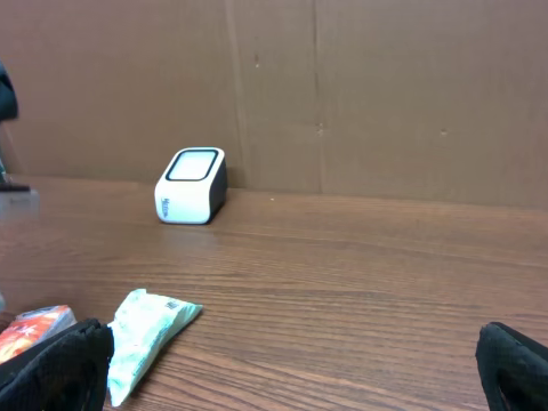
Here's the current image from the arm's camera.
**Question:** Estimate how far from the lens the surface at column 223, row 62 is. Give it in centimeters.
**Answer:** 62.6

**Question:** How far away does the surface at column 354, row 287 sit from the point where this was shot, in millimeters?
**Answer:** 410

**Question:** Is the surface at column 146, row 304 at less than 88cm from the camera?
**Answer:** yes

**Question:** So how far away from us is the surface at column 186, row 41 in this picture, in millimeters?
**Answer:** 636

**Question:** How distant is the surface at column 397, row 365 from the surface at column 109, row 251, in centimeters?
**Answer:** 41.0

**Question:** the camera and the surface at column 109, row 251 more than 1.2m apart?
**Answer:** no

